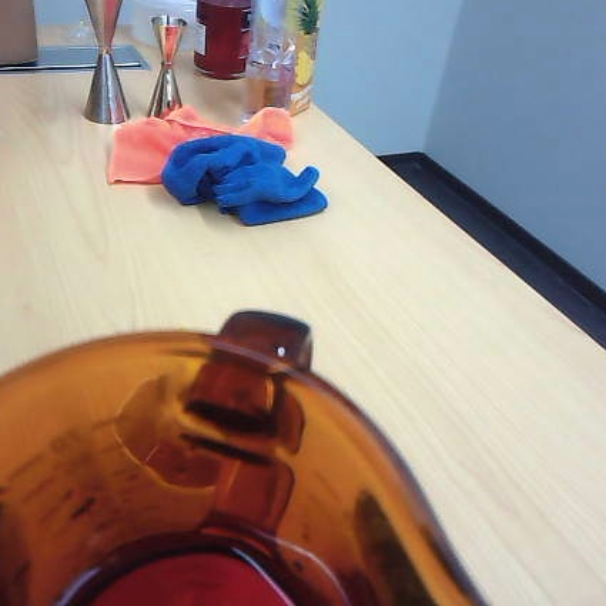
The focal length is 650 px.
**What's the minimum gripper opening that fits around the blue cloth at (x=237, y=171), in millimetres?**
roughly 84 mm

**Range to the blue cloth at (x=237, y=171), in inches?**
roughly 25.8 in

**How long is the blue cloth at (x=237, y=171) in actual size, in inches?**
roughly 6.8 in

